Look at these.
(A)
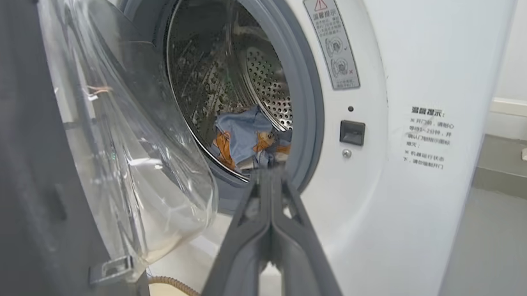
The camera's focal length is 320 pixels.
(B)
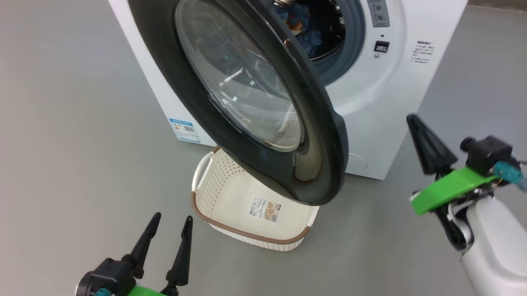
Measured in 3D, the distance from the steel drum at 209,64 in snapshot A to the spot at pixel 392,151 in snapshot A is 431 mm.
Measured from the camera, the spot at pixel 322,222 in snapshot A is 341 mm away.
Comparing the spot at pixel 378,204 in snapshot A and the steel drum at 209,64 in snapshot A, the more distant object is the steel drum at 209,64 in snapshot A.
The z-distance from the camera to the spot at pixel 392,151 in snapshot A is 243 mm.
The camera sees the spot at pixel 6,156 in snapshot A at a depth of 98 mm.
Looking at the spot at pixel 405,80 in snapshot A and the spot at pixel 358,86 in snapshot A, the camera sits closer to the spot at pixel 405,80 in snapshot A.
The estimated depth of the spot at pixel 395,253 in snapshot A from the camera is 283 mm.
